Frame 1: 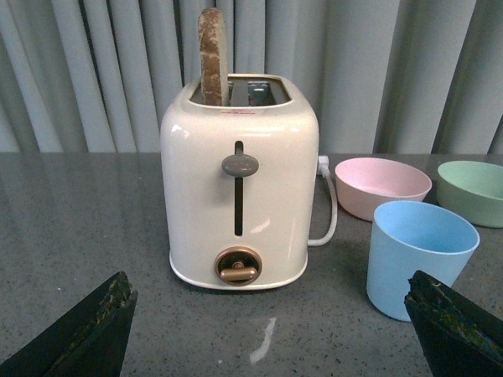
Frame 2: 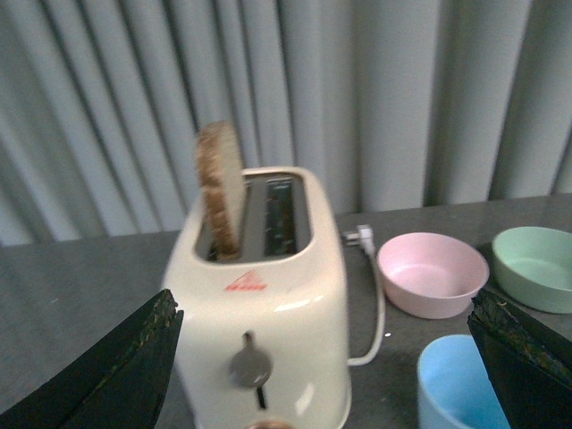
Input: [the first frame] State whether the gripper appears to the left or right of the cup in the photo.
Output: left
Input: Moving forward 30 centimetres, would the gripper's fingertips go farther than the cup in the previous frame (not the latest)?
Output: yes
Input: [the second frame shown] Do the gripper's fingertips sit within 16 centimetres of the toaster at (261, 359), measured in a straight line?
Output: yes
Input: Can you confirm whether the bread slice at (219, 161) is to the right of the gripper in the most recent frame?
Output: no
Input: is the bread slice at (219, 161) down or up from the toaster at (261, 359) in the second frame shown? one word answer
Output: up
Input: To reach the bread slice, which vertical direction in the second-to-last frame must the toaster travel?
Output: up
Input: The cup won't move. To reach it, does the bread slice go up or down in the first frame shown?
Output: down
